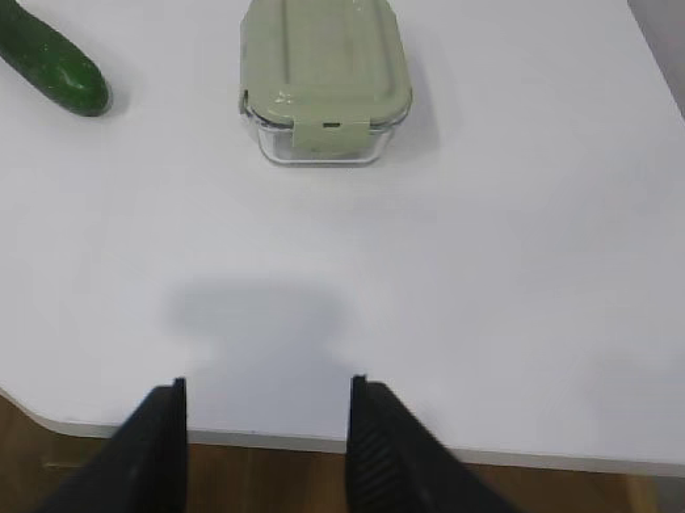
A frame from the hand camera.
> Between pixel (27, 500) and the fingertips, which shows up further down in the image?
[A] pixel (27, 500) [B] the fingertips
[A]
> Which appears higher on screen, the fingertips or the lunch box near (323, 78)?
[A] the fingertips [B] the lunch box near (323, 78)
[B]
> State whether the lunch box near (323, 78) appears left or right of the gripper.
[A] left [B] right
[B]
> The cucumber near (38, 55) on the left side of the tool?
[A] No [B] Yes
[B]
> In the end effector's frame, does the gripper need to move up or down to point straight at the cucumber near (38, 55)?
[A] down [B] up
[B]
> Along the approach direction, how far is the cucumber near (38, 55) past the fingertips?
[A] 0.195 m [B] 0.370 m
[B]
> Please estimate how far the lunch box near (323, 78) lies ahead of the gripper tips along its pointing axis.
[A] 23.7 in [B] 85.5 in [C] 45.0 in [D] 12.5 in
[D]
